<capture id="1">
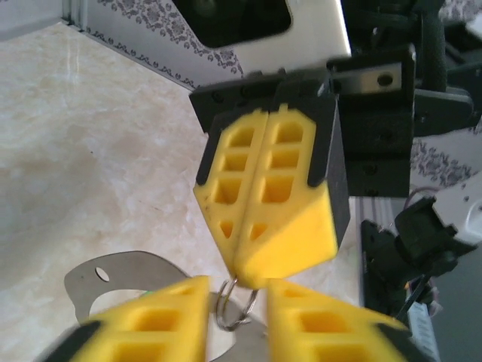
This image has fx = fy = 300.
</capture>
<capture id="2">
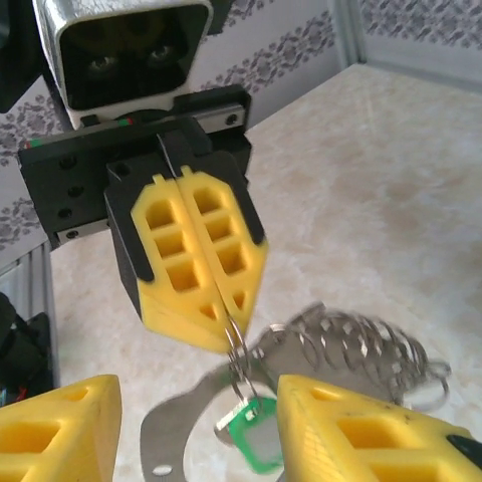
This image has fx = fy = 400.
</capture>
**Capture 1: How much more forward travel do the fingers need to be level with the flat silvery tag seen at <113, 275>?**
approx. 178 mm

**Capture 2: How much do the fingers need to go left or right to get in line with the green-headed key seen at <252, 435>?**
right 19 mm

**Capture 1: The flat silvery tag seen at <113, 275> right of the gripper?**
no

